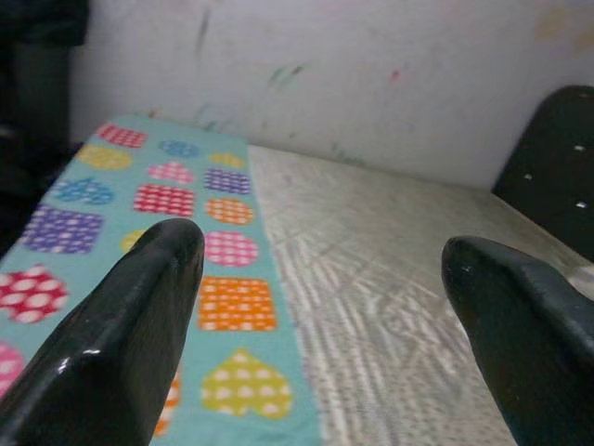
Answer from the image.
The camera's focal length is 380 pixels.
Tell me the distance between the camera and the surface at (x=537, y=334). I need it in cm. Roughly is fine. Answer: roughly 7 centimeters
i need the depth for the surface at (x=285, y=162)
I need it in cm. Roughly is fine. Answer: roughly 141 centimeters
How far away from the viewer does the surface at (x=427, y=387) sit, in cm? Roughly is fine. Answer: roughly 64 centimeters
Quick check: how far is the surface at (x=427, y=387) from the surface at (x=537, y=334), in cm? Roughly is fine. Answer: roughly 65 centimeters
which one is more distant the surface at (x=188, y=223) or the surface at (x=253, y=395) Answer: the surface at (x=253, y=395)
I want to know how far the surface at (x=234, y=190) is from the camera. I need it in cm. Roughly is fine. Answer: roughly 107 centimeters
